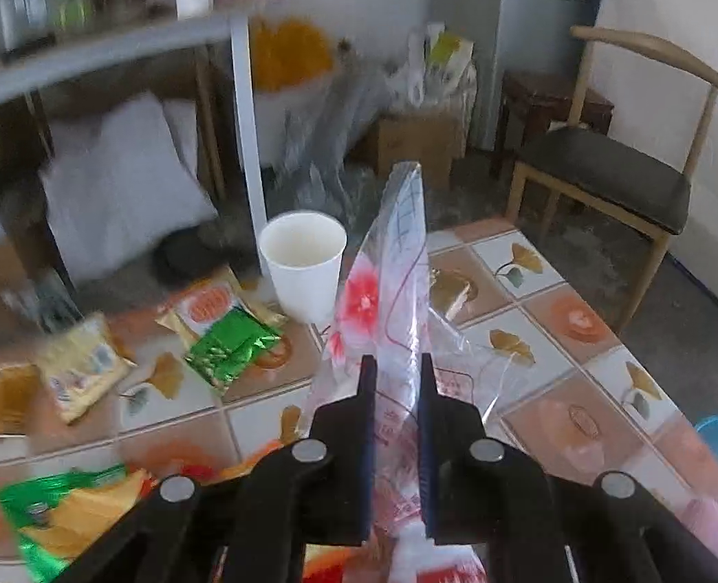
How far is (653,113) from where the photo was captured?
1122mm

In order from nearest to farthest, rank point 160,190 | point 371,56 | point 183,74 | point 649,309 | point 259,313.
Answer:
point 259,313, point 649,309, point 160,190, point 183,74, point 371,56

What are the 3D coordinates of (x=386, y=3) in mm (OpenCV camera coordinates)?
(110, -1351, 1662)

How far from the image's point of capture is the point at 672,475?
25.9cm

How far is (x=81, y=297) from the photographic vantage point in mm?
1111

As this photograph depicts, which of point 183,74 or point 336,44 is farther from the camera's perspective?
point 336,44

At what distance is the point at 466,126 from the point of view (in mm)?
1644

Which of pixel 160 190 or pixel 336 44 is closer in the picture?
pixel 160 190

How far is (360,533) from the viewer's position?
2.55 inches

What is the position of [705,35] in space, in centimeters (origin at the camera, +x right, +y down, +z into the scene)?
(109.7, -80.8, 81.6)

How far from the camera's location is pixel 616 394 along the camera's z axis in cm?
32.8

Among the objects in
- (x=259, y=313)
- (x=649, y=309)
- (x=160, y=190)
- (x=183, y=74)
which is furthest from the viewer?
(x=183, y=74)

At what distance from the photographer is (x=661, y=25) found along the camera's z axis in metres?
0.966

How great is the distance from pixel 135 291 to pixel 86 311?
6.74 inches

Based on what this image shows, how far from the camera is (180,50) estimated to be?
1357 millimetres

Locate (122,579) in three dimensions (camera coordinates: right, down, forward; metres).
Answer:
(-0.038, 0.045, 0.047)

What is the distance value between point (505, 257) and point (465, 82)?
1.319m

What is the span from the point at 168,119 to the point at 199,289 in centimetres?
105.7

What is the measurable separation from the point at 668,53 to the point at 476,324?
0.925 m

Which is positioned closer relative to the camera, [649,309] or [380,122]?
[649,309]

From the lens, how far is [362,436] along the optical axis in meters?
0.082

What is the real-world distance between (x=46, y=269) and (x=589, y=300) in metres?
1.591

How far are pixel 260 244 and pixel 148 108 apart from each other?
1088 millimetres
